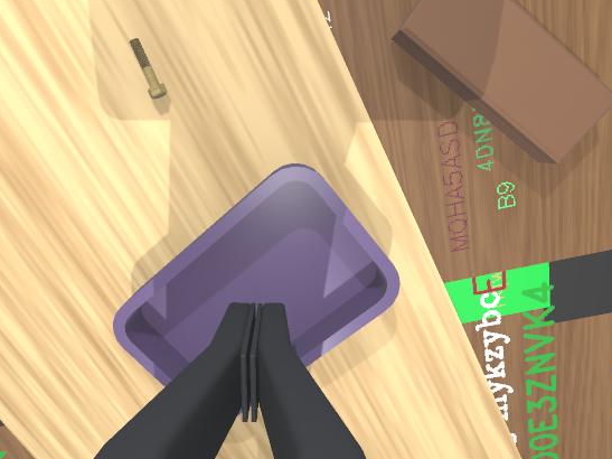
The bolt at column 148, row 71 vs the tray at column 263, row 269: is the first one nearer the camera? -> yep
Checking: how far is the block at column 502, row 62 from my camera right now? (Unit: centimeters) -> 13.9
depth of the spot at column 369, row 38
(Unit: centimeters) -> 14.8
40 cm — is the spot at column 357, row 432 closer than that to the camera? -> yep
how far between the tray at column 263, row 269 and the block at column 502, row 62
(Unit: centimeters) -> 12.0
Could you tell me how far apart the bolt at column 148, row 71 and the spot at column 443, row 100 really are? (Unit: centimeters) -> 11.7
For the spot at column 517, row 441 and the spot at column 242, row 101, how much farther from the camera is the first? (Unit: centimeters) -> 4.7
What depth would a depth sensor at the camera report for the spot at column 443, row 100? (Unit: centimeters) -> 15.5
